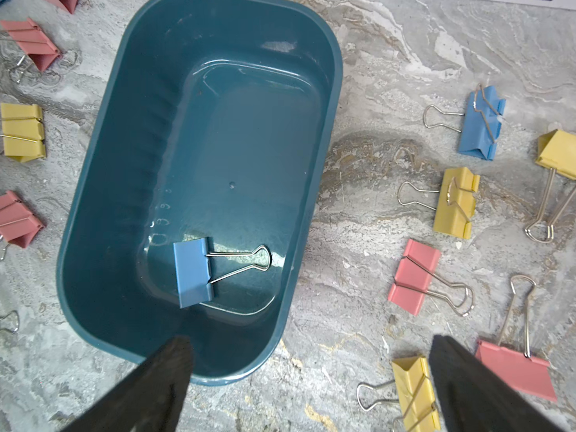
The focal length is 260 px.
Report the yellow binder clip at (569, 155)'s offset above or below the gripper's aim line in the tool frame. [inches]
1 in up
What is the depth gap between the gripper fingertips and the pink clip at (26, 32), along the approach direction only? [inches]
approx. 10 in
How far must you still advance to be level with the yellow binder clip at (569, 155)? [inches]
approx. 5 in
Shift the hand to face the pink clip at (26, 32): how much over and up or down? [inches]
12 in left, then 4 in up
Work out how far left or right the yellow binder clip at (569, 155) is from the claw. [inches]
8 in right
